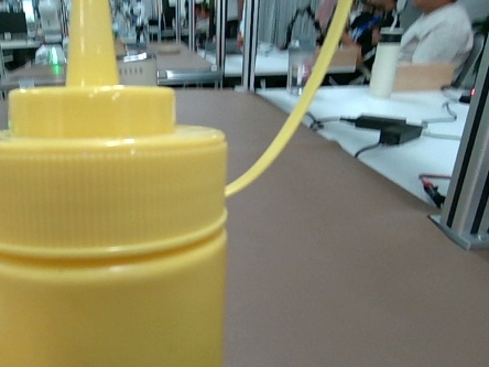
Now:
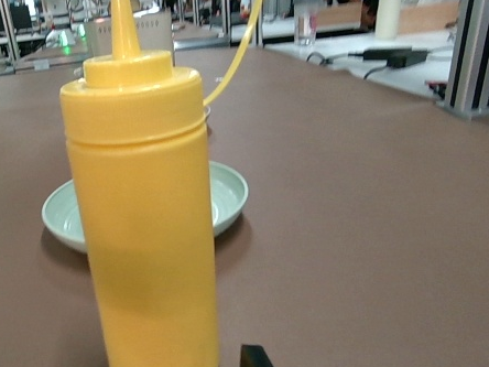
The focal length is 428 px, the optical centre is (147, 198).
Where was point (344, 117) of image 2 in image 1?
[329, 223]
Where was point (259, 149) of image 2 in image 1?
[230, 269]
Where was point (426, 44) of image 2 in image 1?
[421, 111]
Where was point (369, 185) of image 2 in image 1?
[350, 361]
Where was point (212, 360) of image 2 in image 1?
out of view
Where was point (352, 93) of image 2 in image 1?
[342, 178]
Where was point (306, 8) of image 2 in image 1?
[301, 58]
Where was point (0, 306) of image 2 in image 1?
out of view
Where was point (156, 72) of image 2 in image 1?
moved
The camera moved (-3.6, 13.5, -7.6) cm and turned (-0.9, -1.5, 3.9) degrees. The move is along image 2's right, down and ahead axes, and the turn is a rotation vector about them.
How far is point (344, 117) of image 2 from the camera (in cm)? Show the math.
Same point in image 1: (329, 223)
Lens distortion: small
With the camera's turn undone = (329, 223) rotated by (0.9, 1.5, -3.9) degrees = (343, 204)
Parallax in y = 204 - 117 = 87 px
Pixels from centre = 204 - 198 = 6 px
Depth = (focal length · move down - pixels from centre · move ahead) / parallax = (428 · 13.5 - 6 · (-7.6)) / 87 = (5778 - (-45.6)) / 87 = 5823.6 / 87 = 66.9 cm
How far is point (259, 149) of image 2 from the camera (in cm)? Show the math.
Same point in image 1: (230, 269)
Lens distortion: small
With the camera's turn undone = (230, 269) rotated by (0.9, 1.5, -3.9) degrees = (246, 256)
Parallax in y = 256 - 149 = 107 px
Pixels from centre = 256 - 198 = 58 px
Depth = (focal length · move down - pixels from centre · move ahead) / parallax = (428 · 13.5 - 58 · (-7.6)) / 107 = (5778 - (-440.8)) / 107 = 6218.8 / 107 = 58.1 cm
